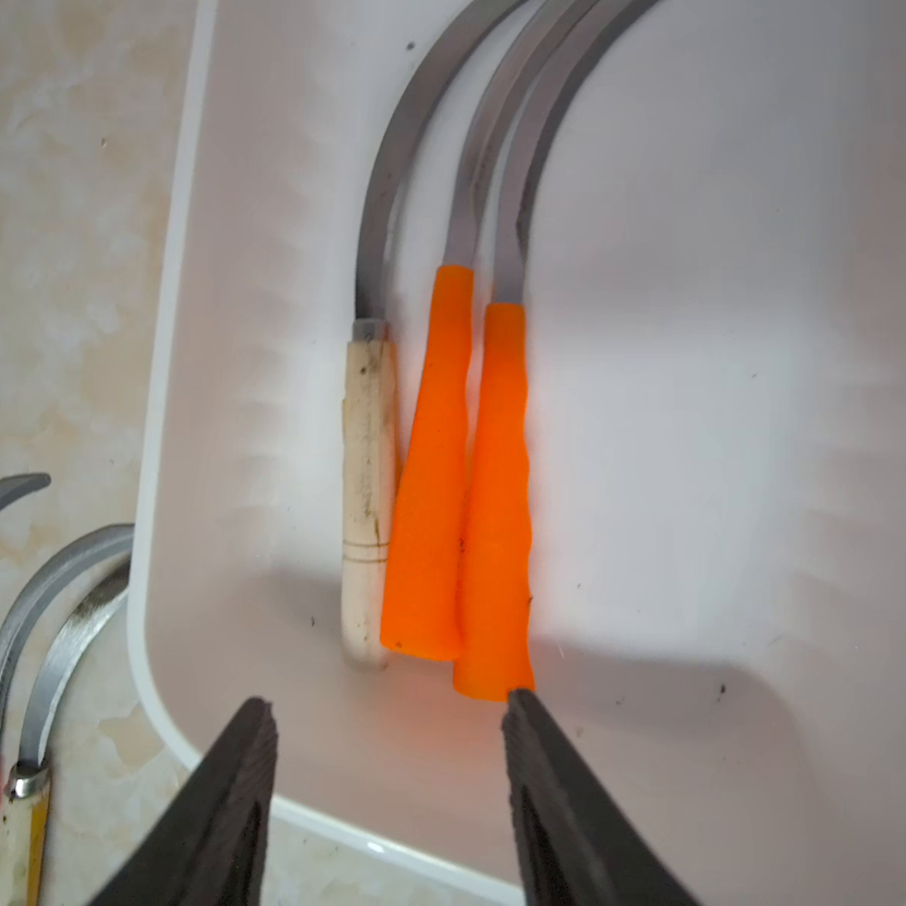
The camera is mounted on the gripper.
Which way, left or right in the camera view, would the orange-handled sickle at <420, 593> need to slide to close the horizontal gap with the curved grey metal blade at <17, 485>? left
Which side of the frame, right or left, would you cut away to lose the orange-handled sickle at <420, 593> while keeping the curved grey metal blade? right
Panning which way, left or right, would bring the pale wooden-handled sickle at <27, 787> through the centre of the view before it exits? left
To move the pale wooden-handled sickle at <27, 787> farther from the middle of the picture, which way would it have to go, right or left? left
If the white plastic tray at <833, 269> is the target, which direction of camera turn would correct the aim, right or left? right
